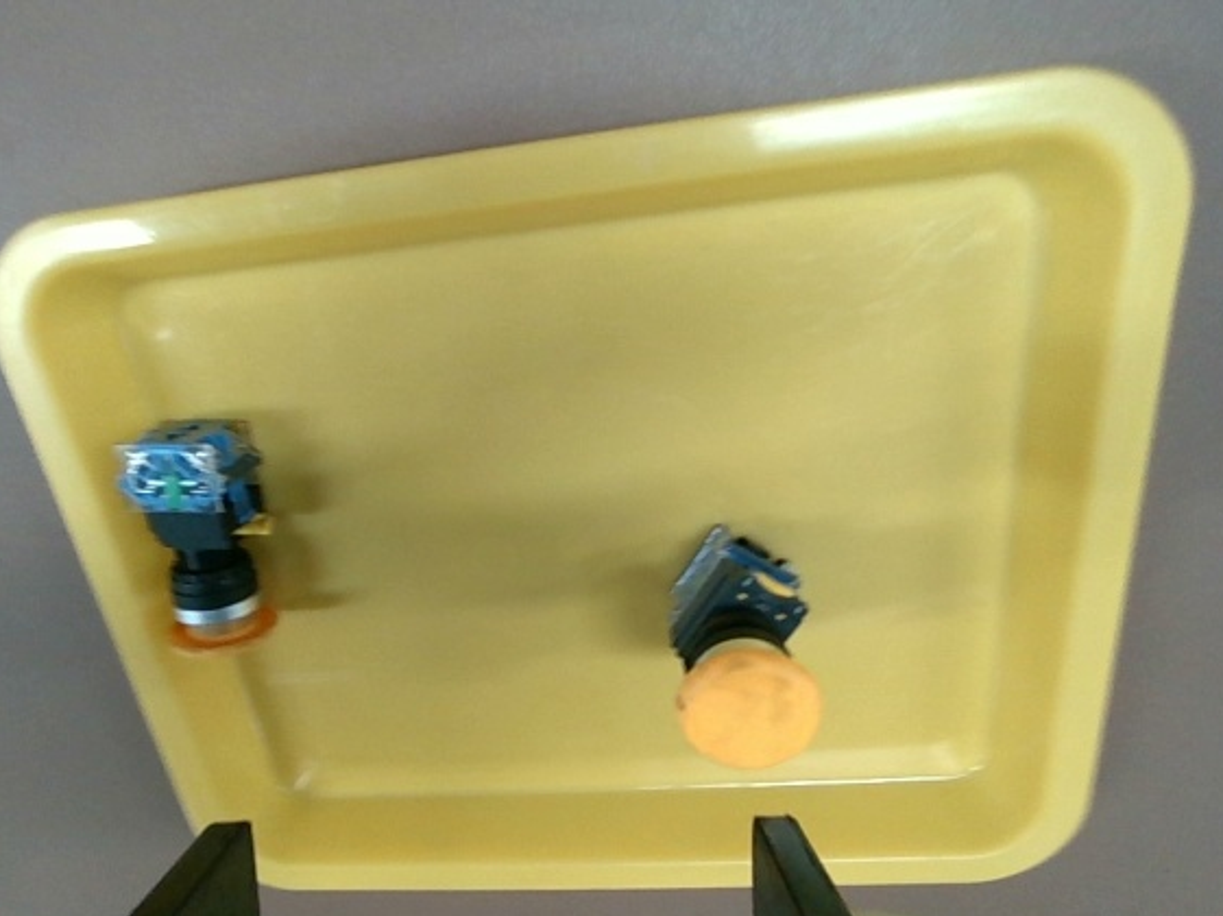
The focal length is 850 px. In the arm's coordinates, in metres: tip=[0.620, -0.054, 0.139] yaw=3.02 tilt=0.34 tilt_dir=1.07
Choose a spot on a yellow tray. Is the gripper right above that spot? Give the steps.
Yellow tray: at (857, 332)
Spot straight below the gripper: (577, 527)
Gap right in the image ≈ 0.085 m
Gap up in the image ≈ 0.068 m
Image right, in the arm's axes = (cos(yaw), sin(yaw)) = (cos(3.02), sin(3.02)) = (-0.993, 0.121)
Image up, in the arm's axes = (-sin(yaw), cos(yaw)) = (-0.121, -0.993)
Move = gap right × image right + gap up × image up = 0.085 × (-0.993, 0.121) + 0.068 × (-0.121, -0.993) = (-0.093, -0.057) m
New position = tip + move = (0.620, -0.054) + (-0.093, -0.057) = (0.527, -0.111) m
Distance to move = √((-0.093)² + (-0.057)²) = 0.109 m
Lined up (within 0.02 m)? 0.109 ≥ 0.02, so no
